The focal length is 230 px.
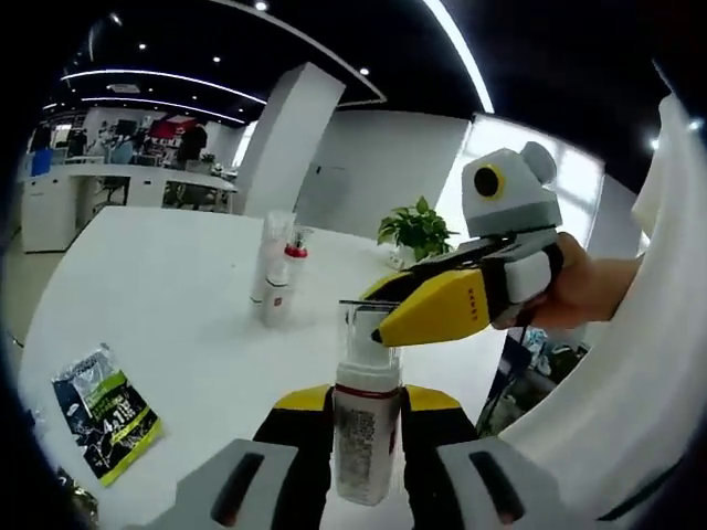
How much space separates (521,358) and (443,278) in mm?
1319

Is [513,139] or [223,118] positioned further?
[223,118]

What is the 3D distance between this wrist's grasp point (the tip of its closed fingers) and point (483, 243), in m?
0.126

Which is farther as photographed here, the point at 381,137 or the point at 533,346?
the point at 381,137

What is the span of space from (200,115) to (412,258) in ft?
19.841

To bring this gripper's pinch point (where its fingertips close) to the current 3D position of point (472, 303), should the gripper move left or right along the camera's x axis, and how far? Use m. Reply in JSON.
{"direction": "right", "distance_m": 0.047}

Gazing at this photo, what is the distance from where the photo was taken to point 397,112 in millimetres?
2665

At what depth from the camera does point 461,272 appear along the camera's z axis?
0.092m

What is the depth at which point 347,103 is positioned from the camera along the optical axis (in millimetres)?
2946

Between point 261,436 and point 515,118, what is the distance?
127.33 inches

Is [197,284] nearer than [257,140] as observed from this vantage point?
Yes

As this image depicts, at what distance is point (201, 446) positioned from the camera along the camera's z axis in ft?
0.455

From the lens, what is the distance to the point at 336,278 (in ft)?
2.320

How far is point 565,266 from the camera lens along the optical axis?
0.422ft

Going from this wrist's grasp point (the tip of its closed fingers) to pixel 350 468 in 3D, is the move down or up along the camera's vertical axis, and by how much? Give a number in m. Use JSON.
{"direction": "down", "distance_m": 0.045}

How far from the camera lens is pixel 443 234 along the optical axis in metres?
1.105

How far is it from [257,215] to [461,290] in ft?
9.432

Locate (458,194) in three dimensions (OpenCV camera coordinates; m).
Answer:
(1.063, -0.961, 2.346)

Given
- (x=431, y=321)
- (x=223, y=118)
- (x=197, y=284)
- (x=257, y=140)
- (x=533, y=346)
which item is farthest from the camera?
(x=223, y=118)

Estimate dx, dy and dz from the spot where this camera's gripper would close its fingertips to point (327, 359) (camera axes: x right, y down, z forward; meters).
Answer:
(-0.056, 0.075, 0.229)

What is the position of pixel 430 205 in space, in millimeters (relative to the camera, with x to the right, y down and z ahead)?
(759, -857, 2518)

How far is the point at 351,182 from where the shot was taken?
3.077 metres

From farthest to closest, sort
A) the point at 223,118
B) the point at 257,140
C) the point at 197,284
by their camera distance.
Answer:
1. the point at 223,118
2. the point at 257,140
3. the point at 197,284

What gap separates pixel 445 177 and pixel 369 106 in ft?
5.951

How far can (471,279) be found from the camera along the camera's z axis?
8.7 centimetres

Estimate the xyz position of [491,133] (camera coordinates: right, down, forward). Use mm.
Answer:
(1492, -1737, 2045)

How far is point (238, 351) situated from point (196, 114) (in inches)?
252.15
